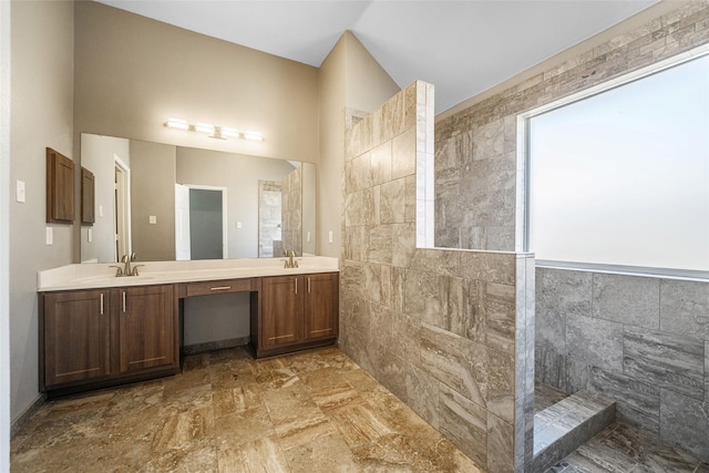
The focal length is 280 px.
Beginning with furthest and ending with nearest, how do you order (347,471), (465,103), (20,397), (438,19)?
(465,103) > (438,19) > (20,397) > (347,471)

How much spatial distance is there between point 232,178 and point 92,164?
3.86 feet

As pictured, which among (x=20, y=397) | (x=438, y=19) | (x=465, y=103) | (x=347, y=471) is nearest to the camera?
(x=347, y=471)

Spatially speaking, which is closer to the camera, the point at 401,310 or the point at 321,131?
the point at 401,310

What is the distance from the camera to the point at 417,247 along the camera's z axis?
2.03 meters

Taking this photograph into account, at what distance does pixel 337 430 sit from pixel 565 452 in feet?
4.59

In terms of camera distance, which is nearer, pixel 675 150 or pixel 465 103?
pixel 675 150

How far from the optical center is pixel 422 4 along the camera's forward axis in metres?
2.46

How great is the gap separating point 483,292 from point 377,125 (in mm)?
1647

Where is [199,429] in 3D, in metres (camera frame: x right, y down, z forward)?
(-1.00, 1.25, 1.84)

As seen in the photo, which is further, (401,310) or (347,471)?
(401,310)

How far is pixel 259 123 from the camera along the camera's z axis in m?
3.28

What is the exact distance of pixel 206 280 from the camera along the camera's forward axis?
8.43ft

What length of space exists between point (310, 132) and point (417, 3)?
1691mm

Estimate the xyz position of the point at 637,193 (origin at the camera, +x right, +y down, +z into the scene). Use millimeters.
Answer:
(2173, -332, 2184)

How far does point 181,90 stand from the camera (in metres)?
2.91

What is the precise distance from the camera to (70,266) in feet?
7.93

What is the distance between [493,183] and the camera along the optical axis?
3031mm

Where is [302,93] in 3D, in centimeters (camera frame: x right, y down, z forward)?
(-63, -176, 350)

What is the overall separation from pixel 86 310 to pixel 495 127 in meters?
3.99

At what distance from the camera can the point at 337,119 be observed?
312 centimetres

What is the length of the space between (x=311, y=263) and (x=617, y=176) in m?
3.00

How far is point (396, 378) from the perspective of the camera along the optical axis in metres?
2.24
